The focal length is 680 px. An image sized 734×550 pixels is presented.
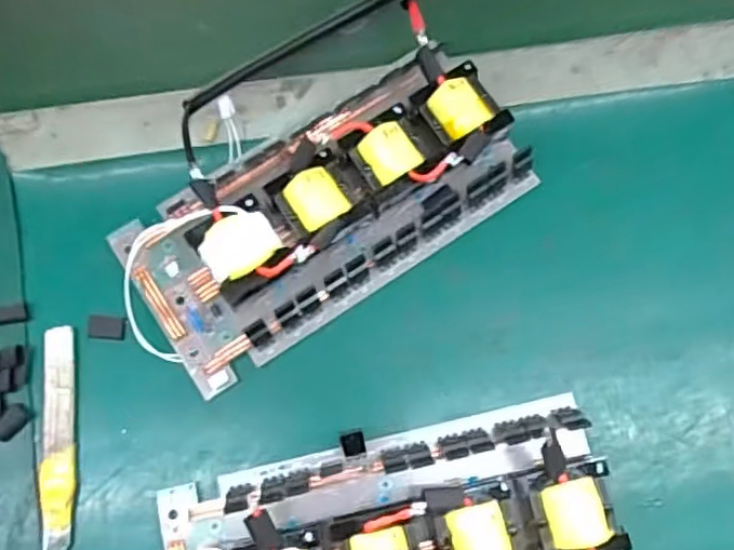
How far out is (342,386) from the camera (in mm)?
485

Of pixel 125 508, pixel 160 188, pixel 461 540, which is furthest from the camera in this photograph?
pixel 160 188

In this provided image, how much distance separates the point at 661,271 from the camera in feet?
1.66

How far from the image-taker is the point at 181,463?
462mm

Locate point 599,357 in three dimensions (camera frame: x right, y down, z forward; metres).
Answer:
(0.165, 0.058, 0.483)

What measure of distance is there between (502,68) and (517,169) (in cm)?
9.0

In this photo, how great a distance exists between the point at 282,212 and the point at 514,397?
0.20m

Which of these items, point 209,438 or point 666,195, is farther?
point 666,195

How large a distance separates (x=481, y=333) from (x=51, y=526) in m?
0.32

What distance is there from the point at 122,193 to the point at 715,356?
44.7cm

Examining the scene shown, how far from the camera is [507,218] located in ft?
1.64

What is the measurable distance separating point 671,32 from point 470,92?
0.19 metres

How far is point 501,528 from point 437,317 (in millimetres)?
148

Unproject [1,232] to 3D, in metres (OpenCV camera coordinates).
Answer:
(-0.267, -0.031, 0.496)

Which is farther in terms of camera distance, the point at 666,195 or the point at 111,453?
the point at 666,195

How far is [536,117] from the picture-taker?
1.712ft

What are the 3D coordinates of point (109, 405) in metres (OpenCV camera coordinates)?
(-0.179, 0.091, 0.471)

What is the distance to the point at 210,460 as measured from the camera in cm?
46.2

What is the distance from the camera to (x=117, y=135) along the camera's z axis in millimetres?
517

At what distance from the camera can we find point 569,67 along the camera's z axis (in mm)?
535

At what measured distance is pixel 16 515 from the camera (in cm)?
45.4

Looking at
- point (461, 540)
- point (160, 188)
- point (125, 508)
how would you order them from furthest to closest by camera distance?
point (160, 188)
point (125, 508)
point (461, 540)

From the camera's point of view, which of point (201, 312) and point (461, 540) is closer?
point (461, 540)
